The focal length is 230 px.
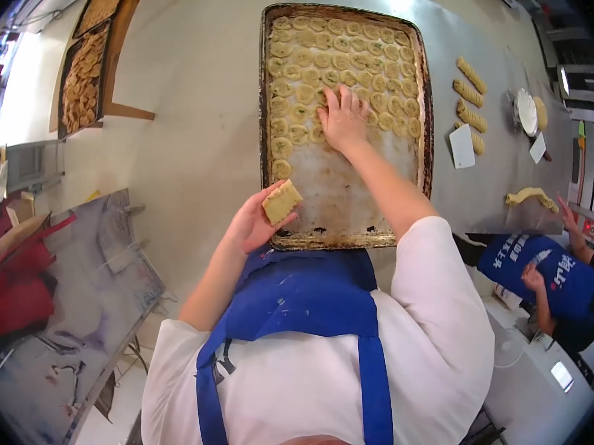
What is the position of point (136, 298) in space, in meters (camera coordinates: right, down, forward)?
(-0.991, 0.474, 1.092)

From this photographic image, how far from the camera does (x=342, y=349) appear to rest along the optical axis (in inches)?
7.65

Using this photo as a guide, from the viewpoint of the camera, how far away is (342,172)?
1.684 ft

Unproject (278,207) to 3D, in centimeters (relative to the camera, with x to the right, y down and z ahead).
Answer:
(-3.5, -2.9, 43.3)

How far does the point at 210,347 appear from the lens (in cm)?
23.0

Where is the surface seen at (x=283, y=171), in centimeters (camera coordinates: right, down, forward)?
(-3.0, -11.4, 50.0)

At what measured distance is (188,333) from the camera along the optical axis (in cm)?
31.4

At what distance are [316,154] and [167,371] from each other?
506 mm

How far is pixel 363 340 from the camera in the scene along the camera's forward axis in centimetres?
19.6

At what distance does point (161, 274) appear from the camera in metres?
1.366

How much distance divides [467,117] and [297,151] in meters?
0.535

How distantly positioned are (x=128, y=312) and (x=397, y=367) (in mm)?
1394

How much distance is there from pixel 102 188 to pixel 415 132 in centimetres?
185.9

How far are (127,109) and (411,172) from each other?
4.085 ft

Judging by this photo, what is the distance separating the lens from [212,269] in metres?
0.378

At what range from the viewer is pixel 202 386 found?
18.0 centimetres

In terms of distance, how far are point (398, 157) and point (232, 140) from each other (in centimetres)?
98.8

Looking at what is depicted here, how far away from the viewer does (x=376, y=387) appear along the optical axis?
152 millimetres
